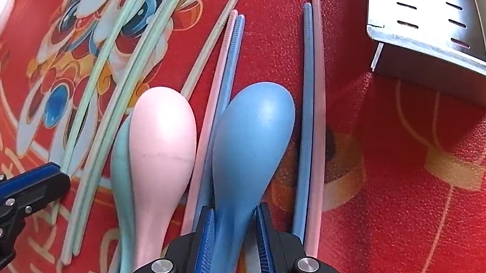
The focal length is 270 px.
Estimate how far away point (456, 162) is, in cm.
10.2
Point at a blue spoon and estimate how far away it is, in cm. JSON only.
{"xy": [255, 126], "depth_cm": 10.7}
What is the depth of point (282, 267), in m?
0.080
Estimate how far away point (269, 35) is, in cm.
14.6
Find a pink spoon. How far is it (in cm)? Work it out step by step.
Position in the image: (163, 124)
Edges: (131, 178), (189, 178)
Size in the image = 189 - 131 = 58 px
Physical size ~ 2.9 cm
Distance = focal length * physical size / size in the image = 270 * 2.9 / 58 = 13.5 cm
